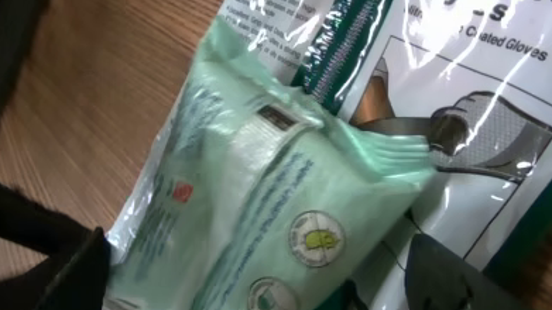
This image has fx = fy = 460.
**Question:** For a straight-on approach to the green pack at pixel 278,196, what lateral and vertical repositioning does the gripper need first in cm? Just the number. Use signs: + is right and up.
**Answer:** 0.5, 0.4

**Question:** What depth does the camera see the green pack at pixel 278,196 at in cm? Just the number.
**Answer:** 10.7

